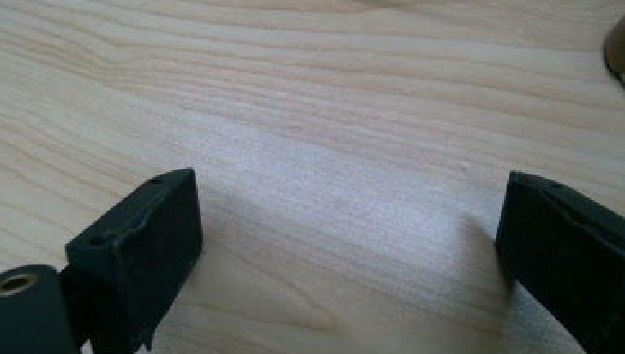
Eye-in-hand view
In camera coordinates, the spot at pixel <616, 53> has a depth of 125 mm.
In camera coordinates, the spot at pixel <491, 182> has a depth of 109 mm.
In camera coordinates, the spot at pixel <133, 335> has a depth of 64 mm.
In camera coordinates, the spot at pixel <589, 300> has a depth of 61 mm.
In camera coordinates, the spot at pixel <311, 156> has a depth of 114 mm.
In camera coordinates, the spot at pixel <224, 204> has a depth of 107 mm.
